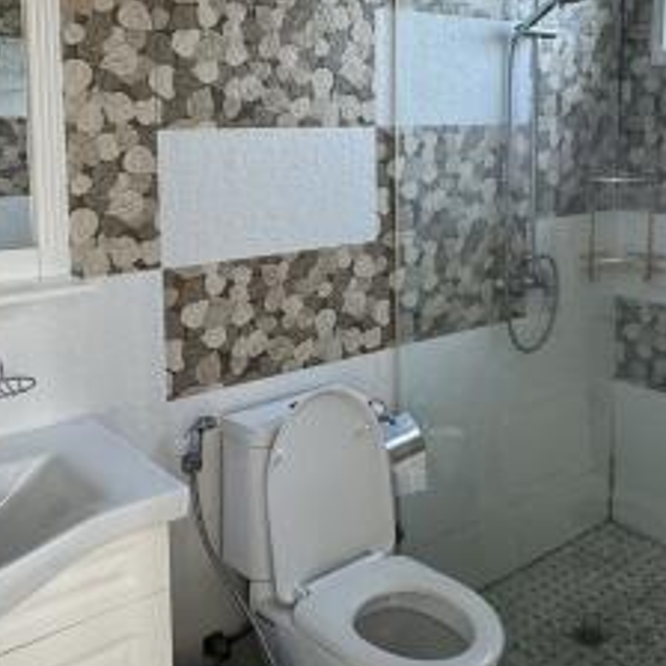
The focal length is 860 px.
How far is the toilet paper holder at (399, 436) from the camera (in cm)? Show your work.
Endpoints: (385, 408), (402, 461)
True size ≈ 14.6 cm
Size in pixels = sqrt((402 - 385)^2 + (461 - 408)^2) = 56 px
Depth = focal length * true size / size in pixels = 860 * 14.6 / 56 = 224.2 cm
